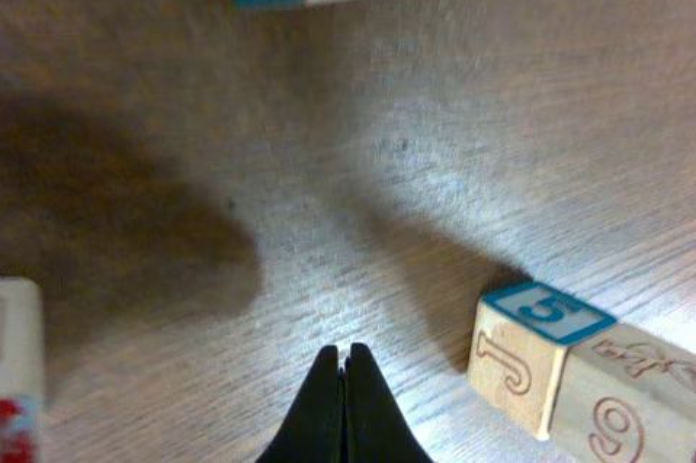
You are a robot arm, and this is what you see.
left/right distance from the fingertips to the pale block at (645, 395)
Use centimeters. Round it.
7 to the right
